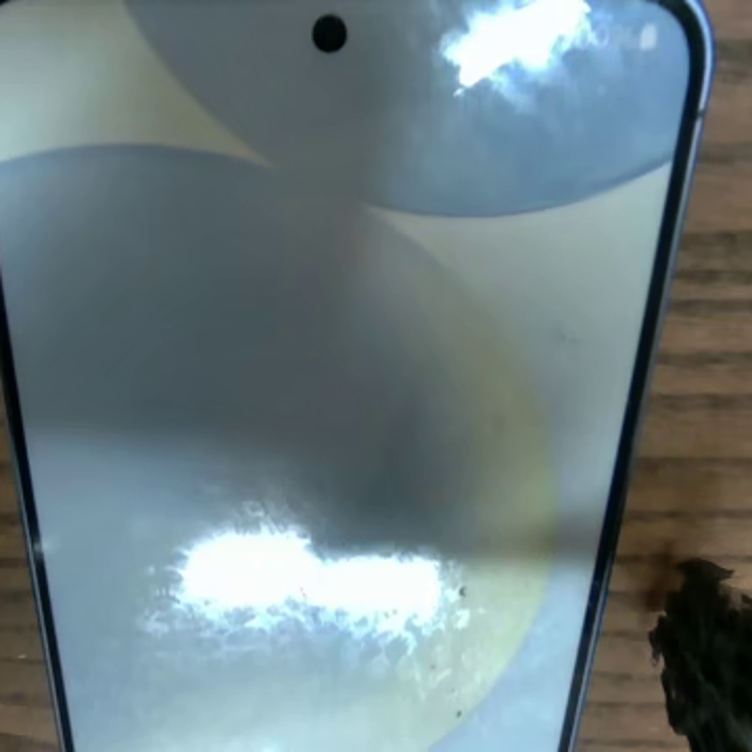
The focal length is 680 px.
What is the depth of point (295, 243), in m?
0.077
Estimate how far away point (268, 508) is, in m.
0.088
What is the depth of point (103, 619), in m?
0.095
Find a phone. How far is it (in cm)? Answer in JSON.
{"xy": [329, 199], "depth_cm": 7.5}
